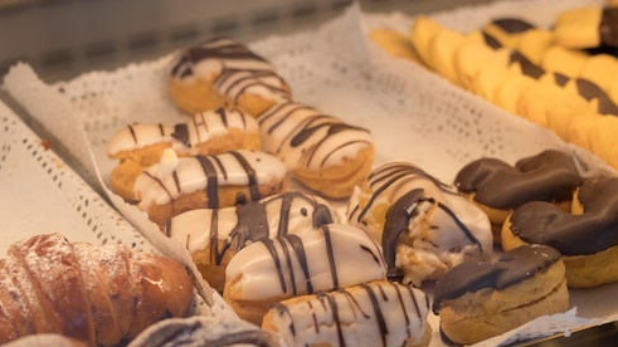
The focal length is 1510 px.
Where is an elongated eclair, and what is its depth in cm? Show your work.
Pixel: (244, 228)
Edge pixels: (184, 244), (329, 204)
Size in the image = sqrt((329 - 184)^2 + (244 - 204)^2) = 150 px
Actual size: about 9.2 cm
Depth = focal length * actual size / size in the image = 1510 * 9.2 / 150 = 92.6 cm
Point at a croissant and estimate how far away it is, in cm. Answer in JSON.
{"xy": [66, 297], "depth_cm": 79.3}
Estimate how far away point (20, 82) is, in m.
1.11
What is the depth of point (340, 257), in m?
0.86
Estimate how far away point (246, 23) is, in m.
1.23
